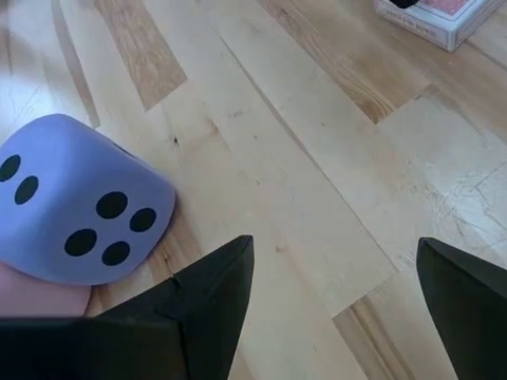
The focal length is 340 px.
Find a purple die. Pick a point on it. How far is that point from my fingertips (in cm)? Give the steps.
Where the fingertips would meet: pixel (338, 249), depth: about 10.9 cm
Purple die: pixel (73, 202), depth: about 17.8 cm
Forward = object depth - fingertip depth = 17.8 - 10.9 = 6.9 cm
Right of the fingertips: about -13.1 cm
Down from the fingertips: about -1.3 cm
Distance = sqrt(forward^2 + right^2 + down^2) = sqrt(6.9^2 + (-13.1)^2 + (-1.3)^2) = 14.9 cm
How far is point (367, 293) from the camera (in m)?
0.181
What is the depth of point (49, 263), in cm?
18.1
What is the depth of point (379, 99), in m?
0.221
